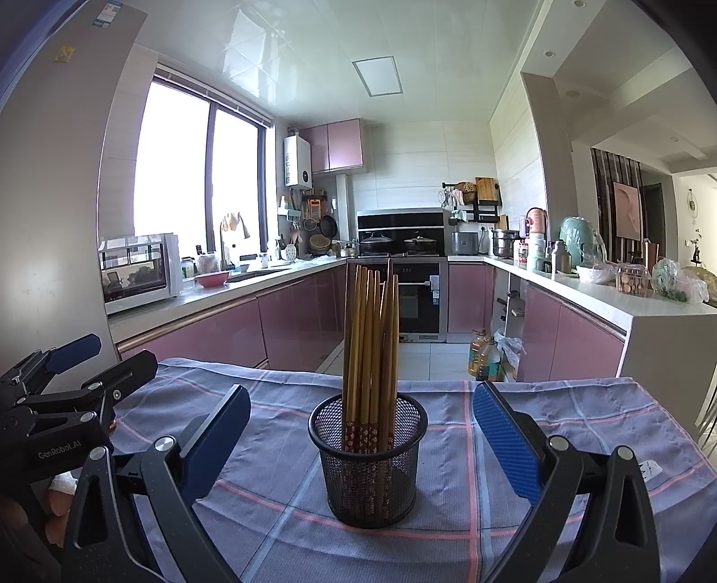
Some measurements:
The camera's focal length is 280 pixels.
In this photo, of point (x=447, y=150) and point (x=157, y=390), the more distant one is point (x=447, y=150).
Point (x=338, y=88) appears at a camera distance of 1.74 metres.
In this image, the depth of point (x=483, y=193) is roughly 2.48 metres.
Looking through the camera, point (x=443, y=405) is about 0.34 metres away.
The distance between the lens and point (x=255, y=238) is 2.29 metres.
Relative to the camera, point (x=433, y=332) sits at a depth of 2.47 metres.
